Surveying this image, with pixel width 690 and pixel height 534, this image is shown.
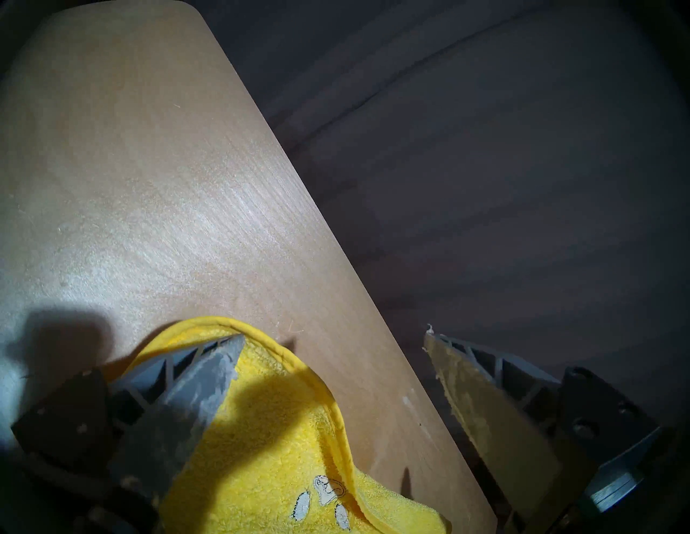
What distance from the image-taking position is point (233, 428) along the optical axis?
5.18 inches

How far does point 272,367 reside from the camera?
0.539 ft

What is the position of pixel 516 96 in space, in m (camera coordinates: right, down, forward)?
(0.419, -0.402, 0.537)

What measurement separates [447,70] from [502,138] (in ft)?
0.71

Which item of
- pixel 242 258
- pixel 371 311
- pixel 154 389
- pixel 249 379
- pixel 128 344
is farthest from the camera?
pixel 371 311

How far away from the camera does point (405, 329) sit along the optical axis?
3.415 feet

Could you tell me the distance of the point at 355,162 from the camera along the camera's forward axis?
78.0cm

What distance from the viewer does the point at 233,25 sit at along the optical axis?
662mm

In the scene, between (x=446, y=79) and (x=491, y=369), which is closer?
(x=491, y=369)

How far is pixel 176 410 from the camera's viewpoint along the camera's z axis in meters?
0.06

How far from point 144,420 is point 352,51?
0.82m

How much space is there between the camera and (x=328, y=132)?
75.9 cm

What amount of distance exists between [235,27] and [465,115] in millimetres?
723

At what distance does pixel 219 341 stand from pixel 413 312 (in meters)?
0.95

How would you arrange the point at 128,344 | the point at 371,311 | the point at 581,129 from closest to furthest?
the point at 128,344
the point at 371,311
the point at 581,129

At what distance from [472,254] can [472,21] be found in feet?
2.01

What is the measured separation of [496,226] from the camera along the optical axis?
27.86 inches

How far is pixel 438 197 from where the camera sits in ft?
2.42

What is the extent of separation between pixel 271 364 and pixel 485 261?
2.550 feet

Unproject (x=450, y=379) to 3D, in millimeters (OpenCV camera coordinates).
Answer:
(40, 41, 91)

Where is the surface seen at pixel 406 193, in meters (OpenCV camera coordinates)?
(0.197, -0.214, 0.769)

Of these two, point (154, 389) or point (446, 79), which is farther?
point (446, 79)
